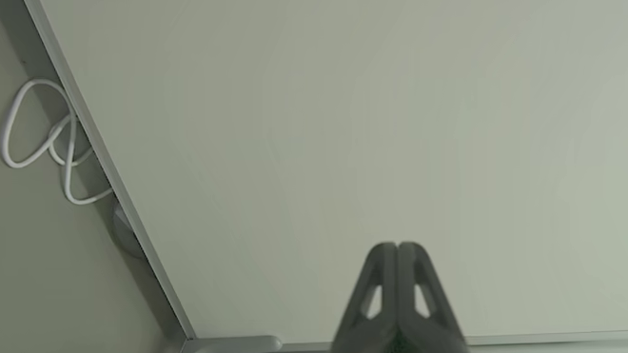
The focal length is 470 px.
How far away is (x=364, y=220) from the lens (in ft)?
2.459

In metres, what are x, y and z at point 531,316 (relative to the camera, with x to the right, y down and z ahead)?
(0.400, 0.258, 0.786)

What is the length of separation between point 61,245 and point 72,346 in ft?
0.515

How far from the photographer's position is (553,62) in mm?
574

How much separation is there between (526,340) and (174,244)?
667 millimetres

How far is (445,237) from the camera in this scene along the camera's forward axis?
2.416ft

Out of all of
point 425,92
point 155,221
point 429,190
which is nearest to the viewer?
point 425,92

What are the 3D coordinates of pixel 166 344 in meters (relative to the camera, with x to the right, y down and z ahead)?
(-0.299, 0.346, 0.992)

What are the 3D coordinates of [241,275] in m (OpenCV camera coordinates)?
(-0.126, 0.177, 0.854)

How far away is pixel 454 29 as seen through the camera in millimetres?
584

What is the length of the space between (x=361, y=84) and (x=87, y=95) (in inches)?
15.16

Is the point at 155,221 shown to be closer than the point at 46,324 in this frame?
No

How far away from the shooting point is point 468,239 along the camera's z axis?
0.730 m

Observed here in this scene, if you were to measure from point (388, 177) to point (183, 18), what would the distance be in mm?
342

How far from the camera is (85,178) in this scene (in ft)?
2.733

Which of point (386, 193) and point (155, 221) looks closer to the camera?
point (386, 193)

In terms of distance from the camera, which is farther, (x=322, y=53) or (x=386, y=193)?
(x=386, y=193)

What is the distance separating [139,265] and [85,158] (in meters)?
0.231

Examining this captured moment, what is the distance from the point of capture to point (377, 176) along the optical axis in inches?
27.75

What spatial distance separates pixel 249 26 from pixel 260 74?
62 mm

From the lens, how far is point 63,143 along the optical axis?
79.5 cm

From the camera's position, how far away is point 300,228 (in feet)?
2.557

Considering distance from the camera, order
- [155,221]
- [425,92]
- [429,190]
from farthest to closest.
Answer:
[155,221]
[429,190]
[425,92]
